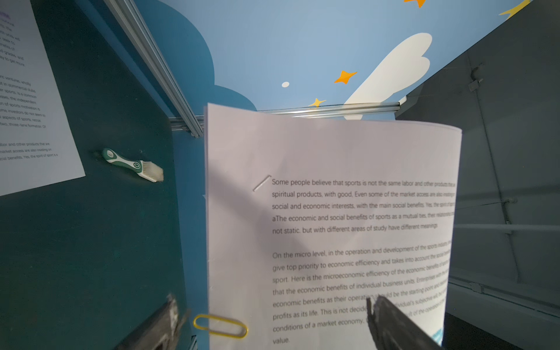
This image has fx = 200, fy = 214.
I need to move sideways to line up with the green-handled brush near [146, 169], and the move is 11.1 in left.
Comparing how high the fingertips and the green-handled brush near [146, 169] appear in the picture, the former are lower.
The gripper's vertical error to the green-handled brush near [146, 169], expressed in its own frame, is 2.6 in down.
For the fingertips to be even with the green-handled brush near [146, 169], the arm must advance 13.4 in.
